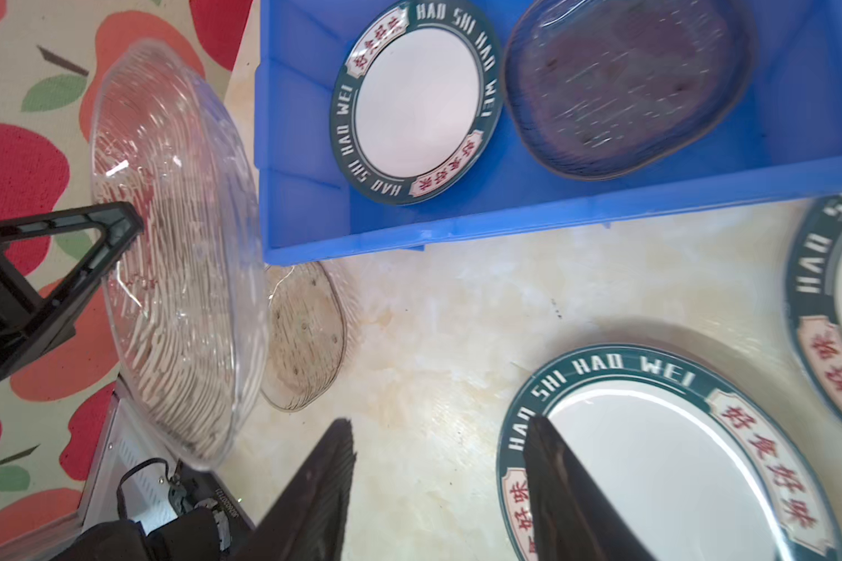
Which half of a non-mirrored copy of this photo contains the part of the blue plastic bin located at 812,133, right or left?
right
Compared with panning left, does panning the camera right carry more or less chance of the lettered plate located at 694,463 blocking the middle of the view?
more
